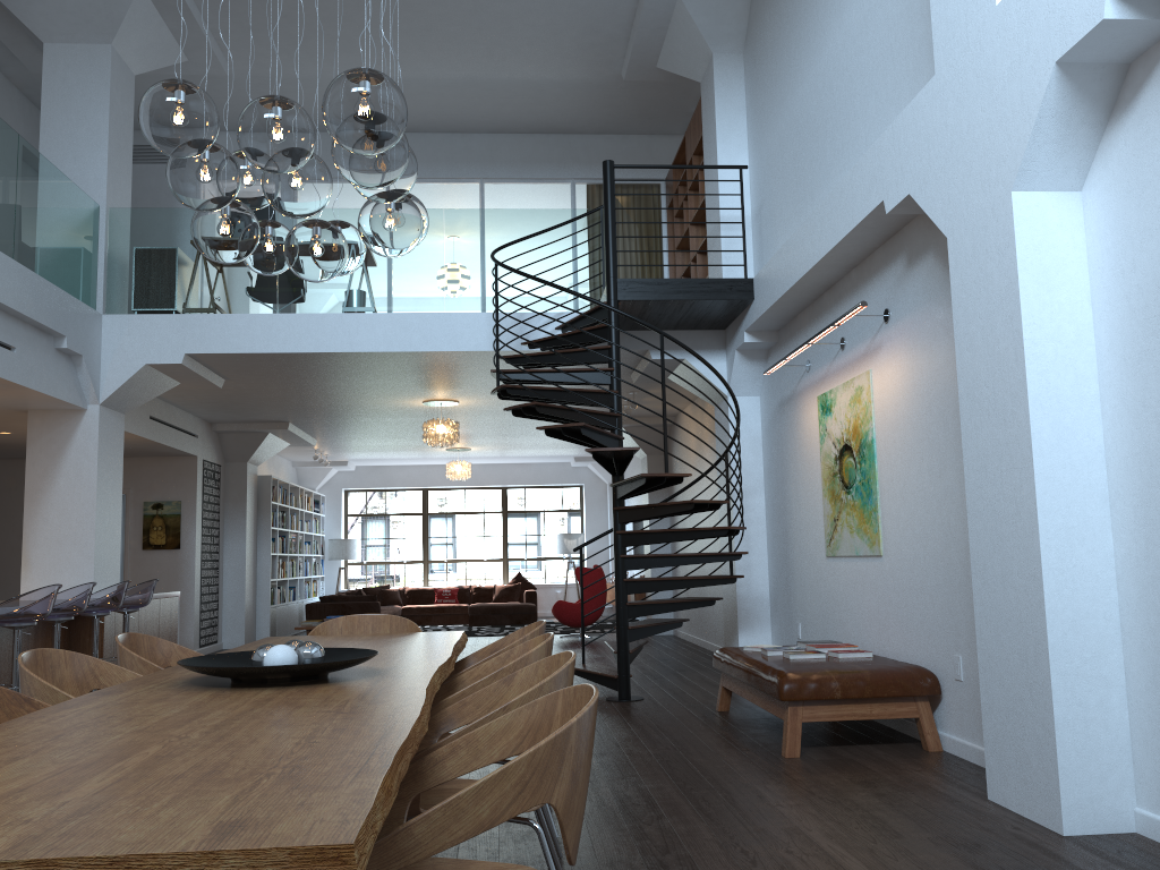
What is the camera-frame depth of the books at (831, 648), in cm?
651.8
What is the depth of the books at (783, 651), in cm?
645.0
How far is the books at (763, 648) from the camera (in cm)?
676.2
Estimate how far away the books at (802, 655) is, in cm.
619.3
